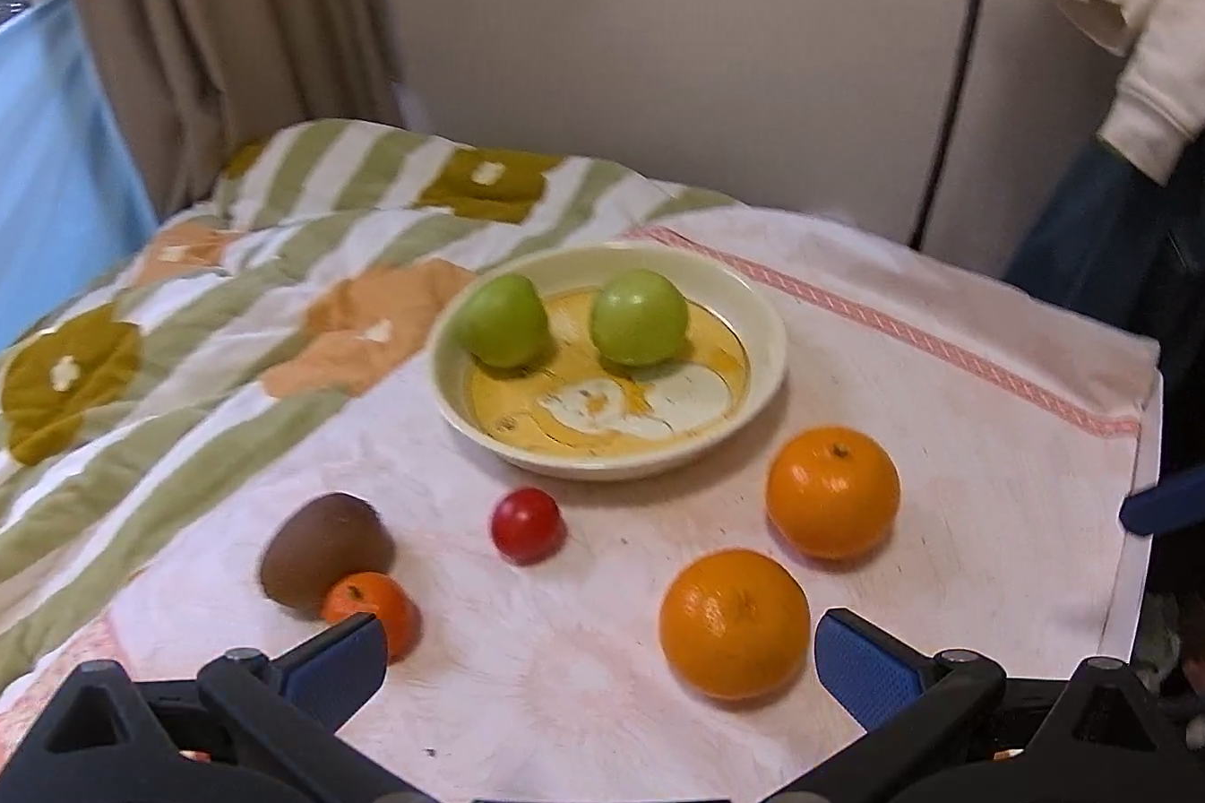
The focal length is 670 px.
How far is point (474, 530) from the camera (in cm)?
31.8
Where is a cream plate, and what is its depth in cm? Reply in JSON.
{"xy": [760, 383], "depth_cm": 34.9}
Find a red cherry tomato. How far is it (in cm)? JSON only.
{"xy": [527, 527], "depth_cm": 29.4}
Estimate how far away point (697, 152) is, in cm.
105.6
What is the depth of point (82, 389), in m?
0.676
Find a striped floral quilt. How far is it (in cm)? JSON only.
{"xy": [121, 310], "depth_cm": 72.6}
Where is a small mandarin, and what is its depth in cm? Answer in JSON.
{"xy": [395, 602], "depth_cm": 27.0}
